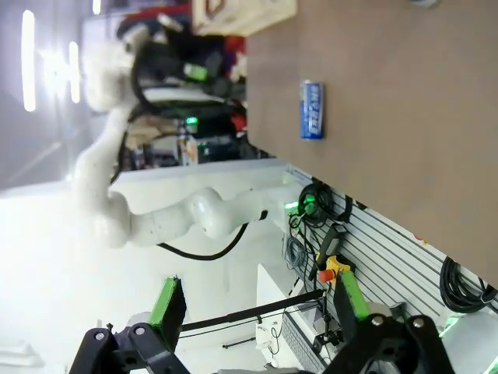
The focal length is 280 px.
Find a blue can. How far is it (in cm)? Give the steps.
Location: (312, 89)
Opposite edges: (300, 109), (322, 109)
Size in the image = 322 - 300 = 22 px
Real size ~ 4.9 cm
Distance from the camera = focal length * real size / size in the image = 280 * 4.9 / 22 = 62.4 cm
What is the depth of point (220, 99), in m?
1.560
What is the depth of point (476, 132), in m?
0.282
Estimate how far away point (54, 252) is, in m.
1.413
